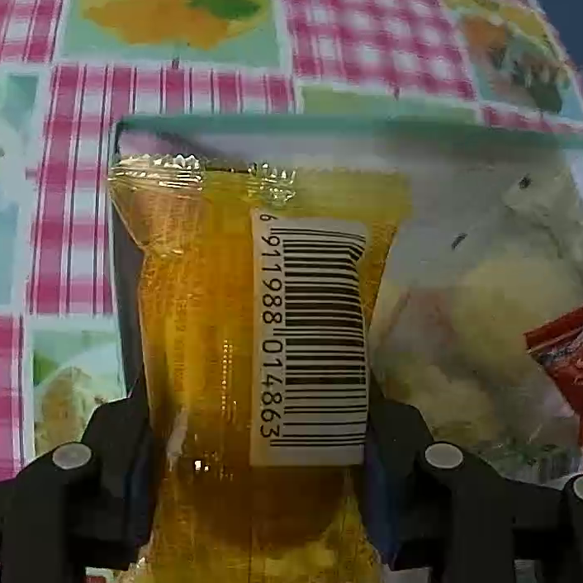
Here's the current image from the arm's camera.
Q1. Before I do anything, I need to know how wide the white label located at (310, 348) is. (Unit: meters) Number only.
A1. 0.021

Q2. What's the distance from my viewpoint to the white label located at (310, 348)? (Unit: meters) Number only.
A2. 0.090

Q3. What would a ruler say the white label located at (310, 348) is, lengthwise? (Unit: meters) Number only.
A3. 0.047

